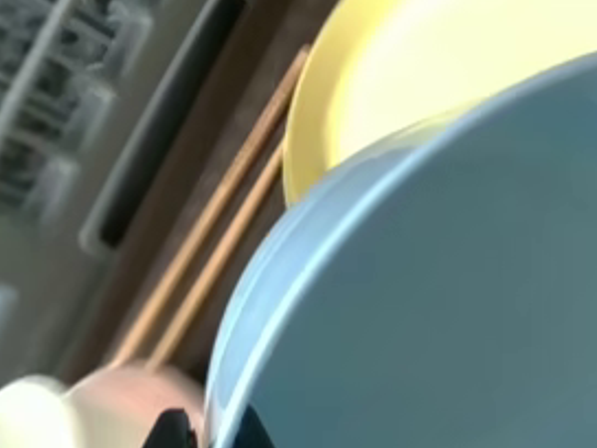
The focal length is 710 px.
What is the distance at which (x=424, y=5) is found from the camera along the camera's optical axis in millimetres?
297

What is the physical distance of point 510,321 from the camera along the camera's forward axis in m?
0.14

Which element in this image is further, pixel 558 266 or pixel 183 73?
pixel 183 73

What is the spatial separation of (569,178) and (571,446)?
0.05 meters

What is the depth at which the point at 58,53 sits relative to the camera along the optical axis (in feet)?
1.01

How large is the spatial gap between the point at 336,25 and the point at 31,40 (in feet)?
0.90

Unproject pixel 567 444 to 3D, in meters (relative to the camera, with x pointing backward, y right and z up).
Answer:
(-0.144, 0.050, -0.042)

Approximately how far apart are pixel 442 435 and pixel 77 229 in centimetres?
25.2

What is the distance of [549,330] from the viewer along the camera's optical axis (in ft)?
0.46

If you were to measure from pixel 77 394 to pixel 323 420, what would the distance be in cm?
17.1

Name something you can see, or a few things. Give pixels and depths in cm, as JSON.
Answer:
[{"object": "bowl", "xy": [552, 299], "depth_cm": 13.8}]

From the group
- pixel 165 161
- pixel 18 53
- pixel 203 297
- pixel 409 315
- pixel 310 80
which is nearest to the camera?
pixel 409 315

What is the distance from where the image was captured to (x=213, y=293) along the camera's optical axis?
0.33 meters

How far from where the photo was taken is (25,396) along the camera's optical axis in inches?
9.93

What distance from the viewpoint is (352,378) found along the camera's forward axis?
0.409ft

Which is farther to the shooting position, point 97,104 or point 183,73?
point 183,73

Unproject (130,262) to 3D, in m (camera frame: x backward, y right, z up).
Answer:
(-0.360, -0.087, -0.020)

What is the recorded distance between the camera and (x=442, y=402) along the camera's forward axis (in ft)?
0.45
